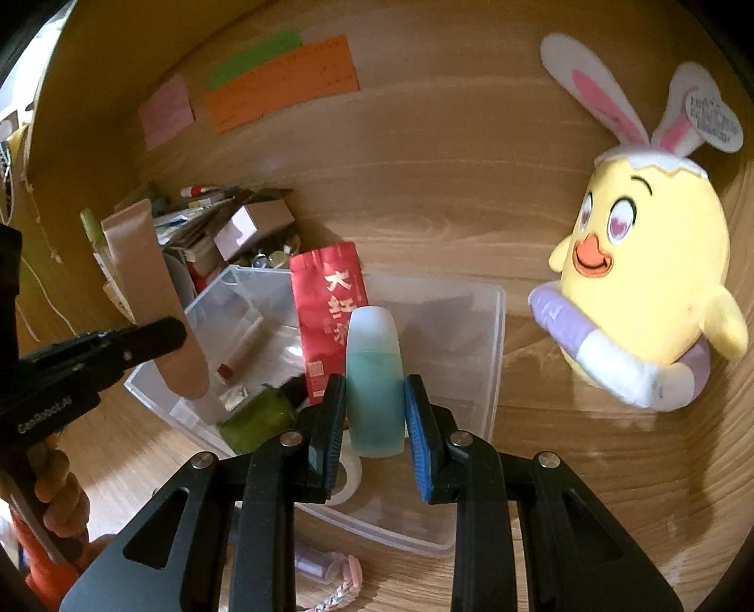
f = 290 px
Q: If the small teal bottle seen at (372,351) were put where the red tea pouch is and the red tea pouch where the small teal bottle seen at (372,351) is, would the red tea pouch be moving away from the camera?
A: no
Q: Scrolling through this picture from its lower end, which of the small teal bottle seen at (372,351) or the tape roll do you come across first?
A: the tape roll
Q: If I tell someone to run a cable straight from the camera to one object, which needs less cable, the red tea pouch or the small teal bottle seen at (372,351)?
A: the small teal bottle
